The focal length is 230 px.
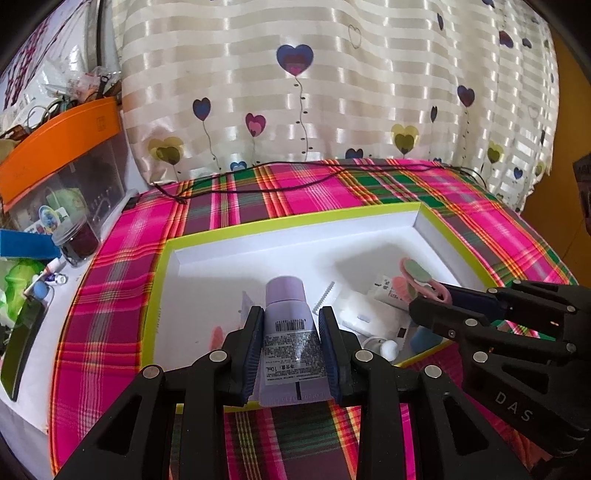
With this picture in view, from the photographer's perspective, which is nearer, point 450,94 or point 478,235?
point 478,235

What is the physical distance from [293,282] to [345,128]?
40.0 cm

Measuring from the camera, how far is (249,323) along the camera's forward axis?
103mm

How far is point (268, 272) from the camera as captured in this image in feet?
0.682

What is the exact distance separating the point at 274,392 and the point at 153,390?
0.057 m

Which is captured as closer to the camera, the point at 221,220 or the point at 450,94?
the point at 221,220

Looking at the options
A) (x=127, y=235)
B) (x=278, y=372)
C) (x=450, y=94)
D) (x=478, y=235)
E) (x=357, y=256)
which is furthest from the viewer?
(x=450, y=94)

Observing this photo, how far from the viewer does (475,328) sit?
0.269 ft

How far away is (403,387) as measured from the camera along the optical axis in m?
0.065

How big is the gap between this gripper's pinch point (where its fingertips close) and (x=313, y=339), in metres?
0.026

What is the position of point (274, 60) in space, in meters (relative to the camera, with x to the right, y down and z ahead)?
(-0.033, -0.341, 0.293)

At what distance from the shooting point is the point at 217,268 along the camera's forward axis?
211 mm

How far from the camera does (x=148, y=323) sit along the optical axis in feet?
0.441

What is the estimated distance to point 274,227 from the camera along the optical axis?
0.216 m

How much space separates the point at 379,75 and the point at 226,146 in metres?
0.353

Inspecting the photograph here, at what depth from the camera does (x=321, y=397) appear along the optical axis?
9.2cm

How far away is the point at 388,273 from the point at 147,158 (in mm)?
421

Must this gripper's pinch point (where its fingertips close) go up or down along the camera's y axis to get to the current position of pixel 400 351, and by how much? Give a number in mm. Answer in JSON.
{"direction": "down", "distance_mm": 36}

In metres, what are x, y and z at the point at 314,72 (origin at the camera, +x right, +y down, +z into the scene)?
(0.037, -0.325, 0.313)

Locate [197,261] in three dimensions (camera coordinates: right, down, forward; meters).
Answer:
(-0.097, 0.008, 0.217)

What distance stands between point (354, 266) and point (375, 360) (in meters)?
0.141

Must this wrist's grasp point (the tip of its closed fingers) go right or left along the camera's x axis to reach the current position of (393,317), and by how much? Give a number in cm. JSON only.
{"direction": "right", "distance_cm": 7.6}

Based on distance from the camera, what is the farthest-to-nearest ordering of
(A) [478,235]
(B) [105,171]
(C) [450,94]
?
(C) [450,94]
(B) [105,171]
(A) [478,235]

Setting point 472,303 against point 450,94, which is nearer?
point 472,303

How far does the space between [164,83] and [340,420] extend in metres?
0.469

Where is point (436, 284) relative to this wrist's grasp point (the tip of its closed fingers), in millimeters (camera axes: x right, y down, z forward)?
(97, -14, 0)

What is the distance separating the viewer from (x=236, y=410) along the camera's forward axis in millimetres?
119
